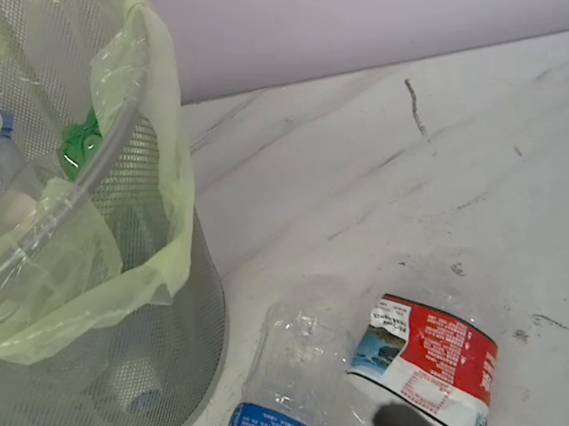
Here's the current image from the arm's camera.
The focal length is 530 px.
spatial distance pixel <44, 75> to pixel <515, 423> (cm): 39.4
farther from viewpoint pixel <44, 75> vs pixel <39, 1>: pixel <44, 75>
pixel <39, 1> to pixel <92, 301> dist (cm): 22.4
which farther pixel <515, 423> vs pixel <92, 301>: pixel <515, 423>
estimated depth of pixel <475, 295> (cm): 47.1
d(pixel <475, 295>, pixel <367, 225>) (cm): 9.0
